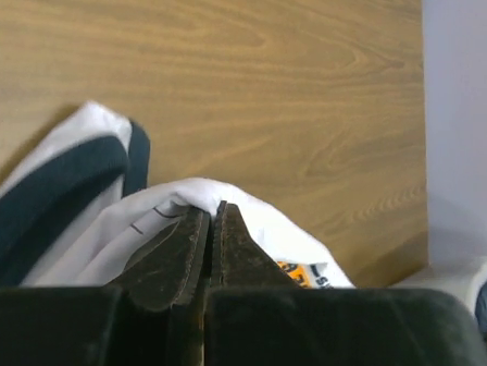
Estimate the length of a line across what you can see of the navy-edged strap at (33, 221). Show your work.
Physical span ≈ 2.9 cm
Opposite edges: (5, 194), (53, 240)
Span in pixels = sqrt((53 - 5)^2 + (240 - 194)^2) = 66 px
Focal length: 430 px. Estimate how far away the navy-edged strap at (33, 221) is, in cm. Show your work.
Depth = focal length * physical span / span in pixels = 430 * 2.9 / 66 = 18.9 cm
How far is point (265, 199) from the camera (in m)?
0.32
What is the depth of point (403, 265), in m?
0.53
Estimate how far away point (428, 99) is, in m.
0.61
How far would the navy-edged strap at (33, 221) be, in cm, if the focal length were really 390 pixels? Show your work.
Depth = focal length * physical span / span in pixels = 390 * 2.9 / 66 = 17.1 cm
